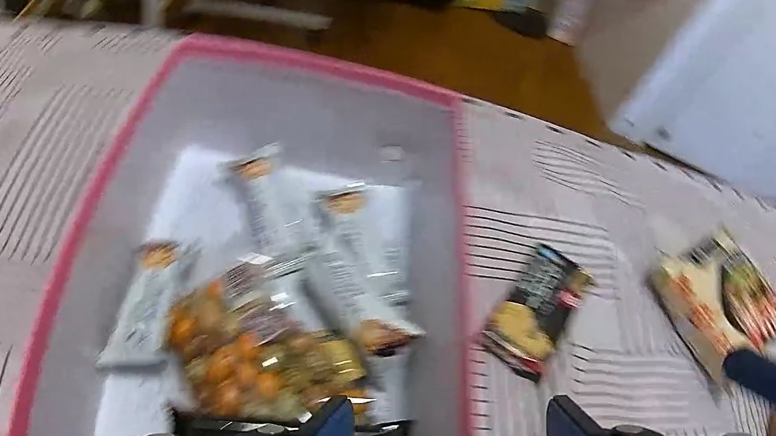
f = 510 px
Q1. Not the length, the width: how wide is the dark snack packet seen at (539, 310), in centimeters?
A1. 5.5 centimeters.

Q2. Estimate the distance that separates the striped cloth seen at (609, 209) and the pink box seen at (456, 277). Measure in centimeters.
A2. 29.2 centimeters.

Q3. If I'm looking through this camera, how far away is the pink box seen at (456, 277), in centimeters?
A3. 27.4 centimeters.

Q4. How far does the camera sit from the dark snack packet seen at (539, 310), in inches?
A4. 15.3 inches.

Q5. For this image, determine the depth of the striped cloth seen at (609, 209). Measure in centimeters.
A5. 50.4 centimeters.

